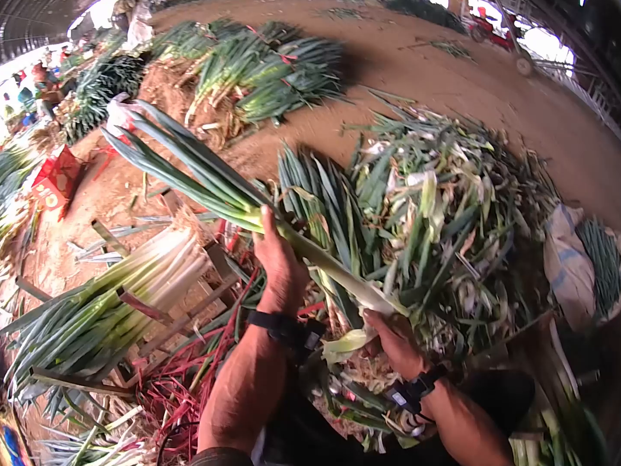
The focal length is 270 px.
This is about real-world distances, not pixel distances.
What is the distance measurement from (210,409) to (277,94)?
1542 millimetres

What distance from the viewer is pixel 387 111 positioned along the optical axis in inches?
58.59

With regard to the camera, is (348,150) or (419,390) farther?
(348,150)

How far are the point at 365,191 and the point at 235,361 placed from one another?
2.957 ft

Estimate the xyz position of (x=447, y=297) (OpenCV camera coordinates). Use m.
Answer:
(0.500, 0.230, 0.847)

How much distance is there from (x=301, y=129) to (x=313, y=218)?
2.296ft

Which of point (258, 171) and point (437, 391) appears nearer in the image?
point (437, 391)

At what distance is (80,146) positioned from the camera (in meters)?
1.57

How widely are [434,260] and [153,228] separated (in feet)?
3.91

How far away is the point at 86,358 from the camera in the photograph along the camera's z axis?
0.45 metres

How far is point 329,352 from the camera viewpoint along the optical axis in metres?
0.44

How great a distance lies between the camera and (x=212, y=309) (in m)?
0.87

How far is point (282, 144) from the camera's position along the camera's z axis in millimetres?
1285

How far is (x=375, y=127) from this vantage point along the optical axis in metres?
1.44

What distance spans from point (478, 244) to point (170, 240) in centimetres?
104.7

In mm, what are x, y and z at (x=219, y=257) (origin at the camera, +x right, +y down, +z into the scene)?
(-244, 66, 682)

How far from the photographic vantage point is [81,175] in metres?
1.31

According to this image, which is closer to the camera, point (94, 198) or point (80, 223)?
point (80, 223)

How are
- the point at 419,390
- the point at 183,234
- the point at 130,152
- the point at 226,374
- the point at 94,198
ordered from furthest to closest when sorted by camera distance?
the point at 94,198 > the point at 183,234 > the point at 130,152 > the point at 419,390 > the point at 226,374

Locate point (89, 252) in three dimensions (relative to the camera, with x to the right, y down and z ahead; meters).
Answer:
(-1.114, 0.099, 0.999)

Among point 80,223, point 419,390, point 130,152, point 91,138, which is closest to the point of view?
point 419,390

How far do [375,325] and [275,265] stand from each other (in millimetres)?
188

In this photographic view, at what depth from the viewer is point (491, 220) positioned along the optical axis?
849 mm
